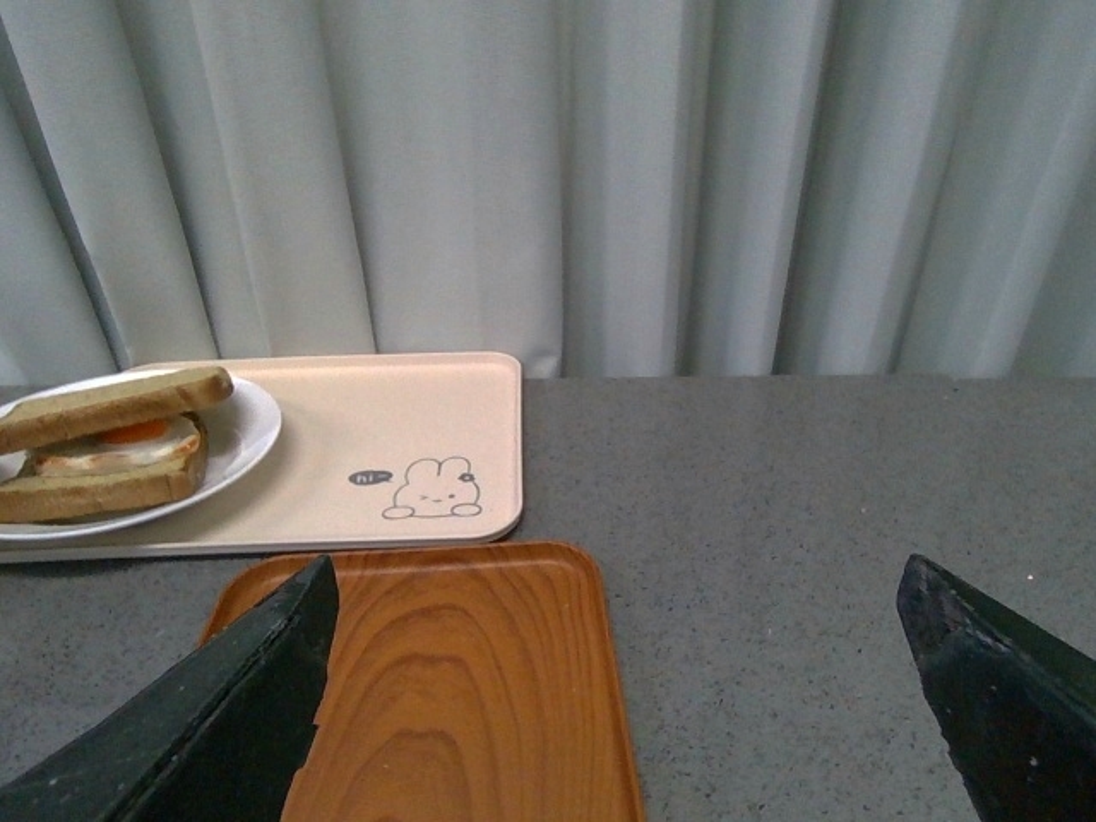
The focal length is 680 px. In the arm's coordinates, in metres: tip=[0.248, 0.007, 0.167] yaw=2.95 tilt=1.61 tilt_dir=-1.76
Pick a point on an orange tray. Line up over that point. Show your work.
Orange tray: at (473, 702)
Where the gripper would land: below the image
Gap right in the image ≈ -0.054 m
Gap up in the image ≈ 0.159 m
Image right, in the arm's axes = (cos(yaw), sin(yaw)) = (cos(2.95), sin(2.95)) = (-0.982, 0.190)
Image up, in the arm's axes = (-sin(yaw), cos(yaw)) = (-0.190, -0.982)
Move = gap right × image right + gap up × image up = -0.054 × (-0.982, 0.190) + 0.159 × (-0.190, -0.982) = (0.023, -0.166) m
New position = tip + move = (0.248, 0.007) + (0.023, -0.166) = (0.271, -0.159) m
Length of the move = √(0.023² + (-0.166)²) = 0.168 m
Already lined up (within 0.02 m)? 0.168 ≥ 0.02, so no
